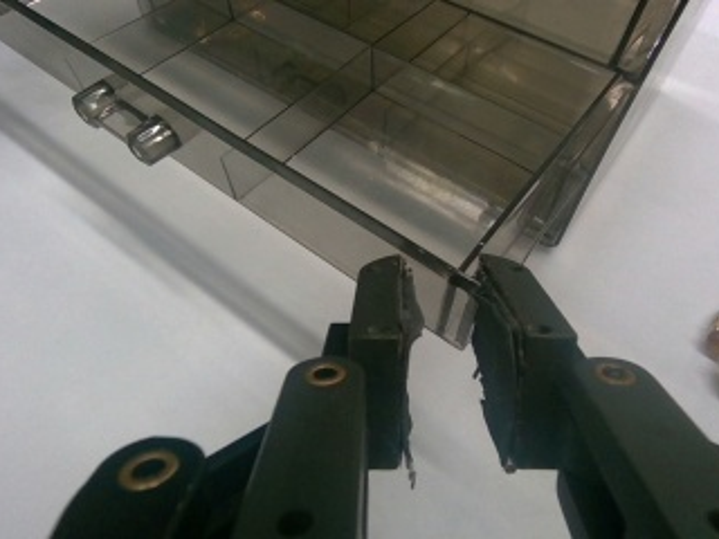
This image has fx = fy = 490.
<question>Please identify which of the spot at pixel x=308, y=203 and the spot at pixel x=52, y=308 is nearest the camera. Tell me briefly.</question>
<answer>Looks like the spot at pixel x=308, y=203.</answer>
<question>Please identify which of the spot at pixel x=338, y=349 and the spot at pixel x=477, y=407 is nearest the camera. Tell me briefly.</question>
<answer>Looks like the spot at pixel x=338, y=349.</answer>
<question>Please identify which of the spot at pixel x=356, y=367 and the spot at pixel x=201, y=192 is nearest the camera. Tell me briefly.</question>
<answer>Looks like the spot at pixel x=356, y=367.</answer>
